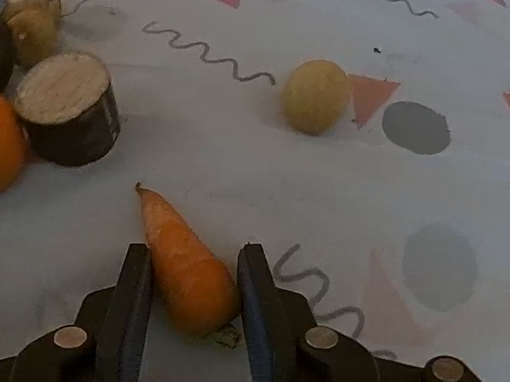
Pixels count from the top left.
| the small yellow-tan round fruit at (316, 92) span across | 2.4 cm |
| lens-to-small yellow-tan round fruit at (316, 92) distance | 14.9 cm |
